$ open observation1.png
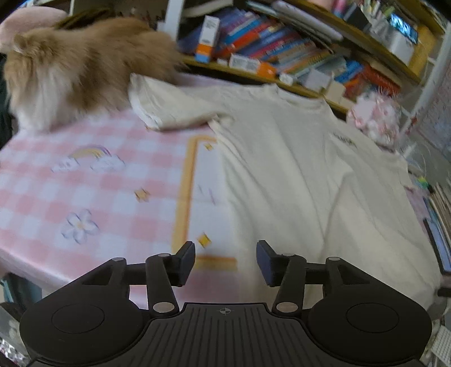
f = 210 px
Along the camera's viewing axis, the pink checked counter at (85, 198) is 18.9 cm out.
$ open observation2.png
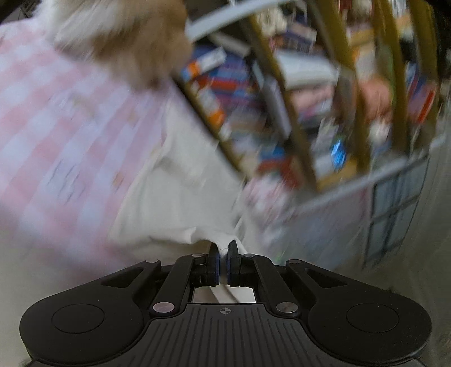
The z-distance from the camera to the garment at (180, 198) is 37.4 cm.
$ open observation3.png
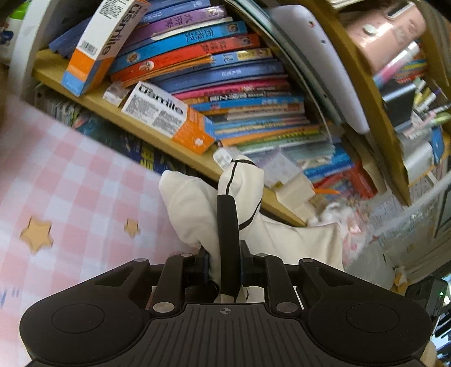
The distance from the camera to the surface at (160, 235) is 24.4 cm.
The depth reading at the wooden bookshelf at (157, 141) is 28.8 cm.
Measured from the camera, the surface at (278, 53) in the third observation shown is 25.6 cm away.
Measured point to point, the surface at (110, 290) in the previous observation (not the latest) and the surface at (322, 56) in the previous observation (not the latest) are 84.7 cm apart.
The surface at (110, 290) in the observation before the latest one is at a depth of 6.3 cm.
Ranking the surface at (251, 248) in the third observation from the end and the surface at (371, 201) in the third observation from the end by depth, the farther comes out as the surface at (371, 201) in the third observation from the end.
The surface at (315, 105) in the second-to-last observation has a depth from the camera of 66.9 cm.
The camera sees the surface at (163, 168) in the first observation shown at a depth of 24.6 cm.
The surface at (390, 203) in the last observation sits 54.8 cm from the camera.
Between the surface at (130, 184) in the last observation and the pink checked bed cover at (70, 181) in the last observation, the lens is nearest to the pink checked bed cover at (70, 181) in the last observation.
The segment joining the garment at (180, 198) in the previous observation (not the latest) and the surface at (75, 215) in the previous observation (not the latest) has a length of 22.1 cm.
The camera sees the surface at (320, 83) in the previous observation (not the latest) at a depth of 61.0 cm.
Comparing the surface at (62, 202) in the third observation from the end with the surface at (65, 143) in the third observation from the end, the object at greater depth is the surface at (65, 143) in the third observation from the end.
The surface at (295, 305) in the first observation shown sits 6.2 cm from the camera.
